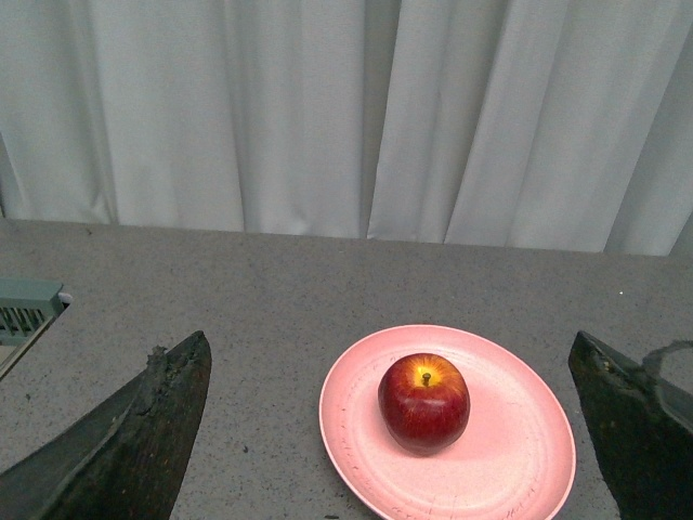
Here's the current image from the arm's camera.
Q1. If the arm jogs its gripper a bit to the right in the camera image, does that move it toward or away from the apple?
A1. toward

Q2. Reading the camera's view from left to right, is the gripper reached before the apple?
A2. yes

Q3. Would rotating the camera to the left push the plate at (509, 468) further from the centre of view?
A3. yes

